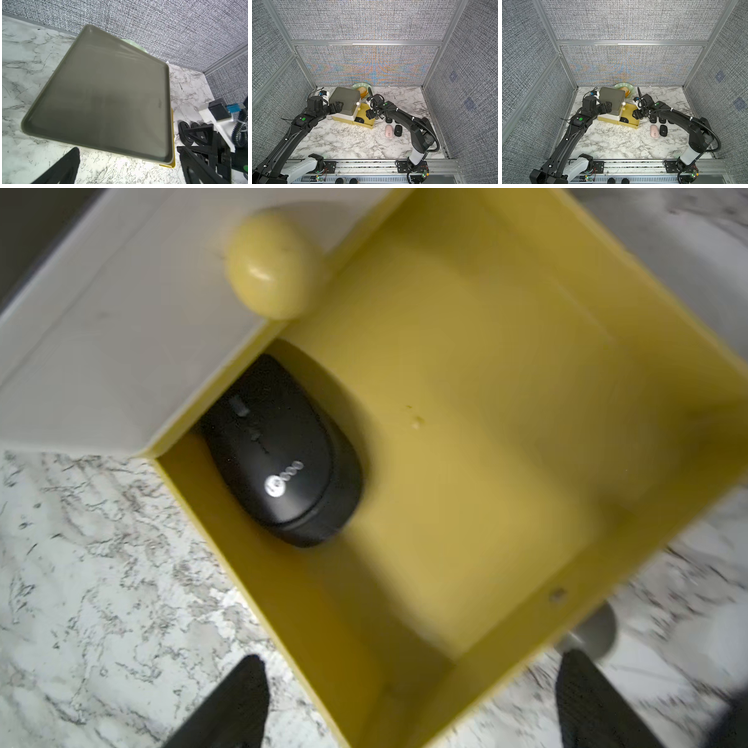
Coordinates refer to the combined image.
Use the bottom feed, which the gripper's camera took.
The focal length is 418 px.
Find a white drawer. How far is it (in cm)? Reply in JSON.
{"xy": [82, 332], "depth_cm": 10.6}
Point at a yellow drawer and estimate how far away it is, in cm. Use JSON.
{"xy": [534, 408], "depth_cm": 21.0}
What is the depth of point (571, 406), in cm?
20.7
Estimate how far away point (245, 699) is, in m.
0.08
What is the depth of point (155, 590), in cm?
24.6
